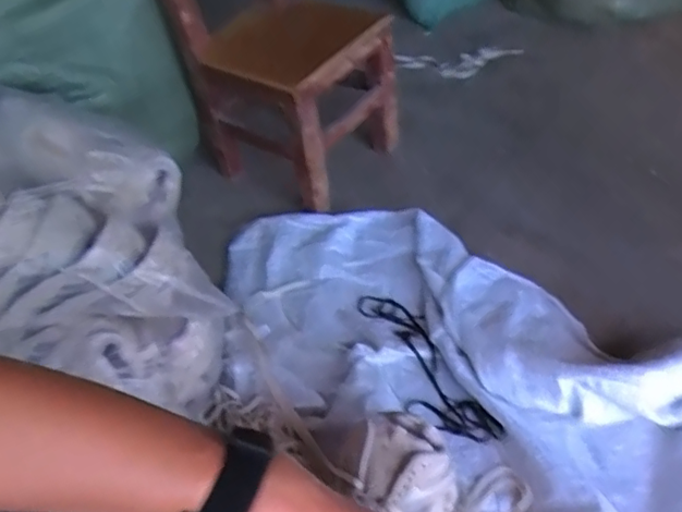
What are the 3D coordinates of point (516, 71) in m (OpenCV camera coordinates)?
(0.423, -0.444, 1.496)

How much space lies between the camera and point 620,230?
3.920ft

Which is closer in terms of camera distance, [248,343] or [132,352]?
[132,352]

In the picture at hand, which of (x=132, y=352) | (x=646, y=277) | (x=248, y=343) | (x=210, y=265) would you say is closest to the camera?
(x=132, y=352)

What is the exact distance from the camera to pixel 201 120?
112.6cm

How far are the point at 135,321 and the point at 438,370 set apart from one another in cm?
46.3

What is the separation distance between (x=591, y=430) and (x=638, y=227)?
477mm

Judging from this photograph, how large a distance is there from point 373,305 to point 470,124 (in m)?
0.535

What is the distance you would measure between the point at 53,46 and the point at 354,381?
65.3cm

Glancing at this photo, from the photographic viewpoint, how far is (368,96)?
45.85 inches

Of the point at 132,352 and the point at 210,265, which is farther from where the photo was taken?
the point at 210,265

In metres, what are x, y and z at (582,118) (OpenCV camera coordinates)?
(0.540, -0.308, 1.393)

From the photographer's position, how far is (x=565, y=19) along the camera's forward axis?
1595mm

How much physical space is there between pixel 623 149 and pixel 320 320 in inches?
29.85

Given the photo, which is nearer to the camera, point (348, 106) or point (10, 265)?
point (10, 265)

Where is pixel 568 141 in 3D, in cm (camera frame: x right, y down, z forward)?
(49.3, -24.9, 135.2)

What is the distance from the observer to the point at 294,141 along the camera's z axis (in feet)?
3.441

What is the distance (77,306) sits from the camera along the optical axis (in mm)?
767

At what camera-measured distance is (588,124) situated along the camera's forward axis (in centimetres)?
137.9

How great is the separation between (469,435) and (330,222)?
1.504 ft

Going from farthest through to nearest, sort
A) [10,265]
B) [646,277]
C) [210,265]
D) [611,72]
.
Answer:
[611,72] → [210,265] → [646,277] → [10,265]

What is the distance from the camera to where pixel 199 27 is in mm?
1016

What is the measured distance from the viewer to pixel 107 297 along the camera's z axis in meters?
0.772
